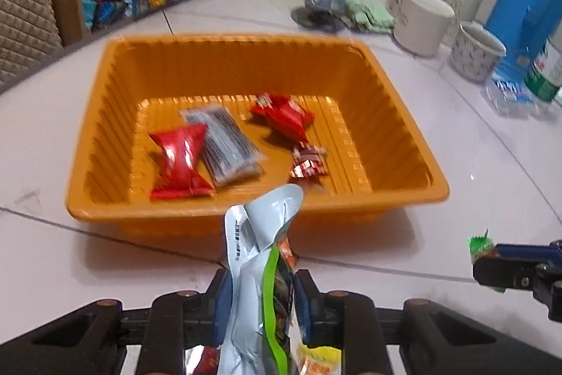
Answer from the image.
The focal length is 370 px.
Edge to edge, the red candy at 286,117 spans 3.5 cm.
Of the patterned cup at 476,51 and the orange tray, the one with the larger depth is the patterned cup.
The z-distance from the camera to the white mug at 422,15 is 46.5 cm.
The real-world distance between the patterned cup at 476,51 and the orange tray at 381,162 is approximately 31.1 cm.
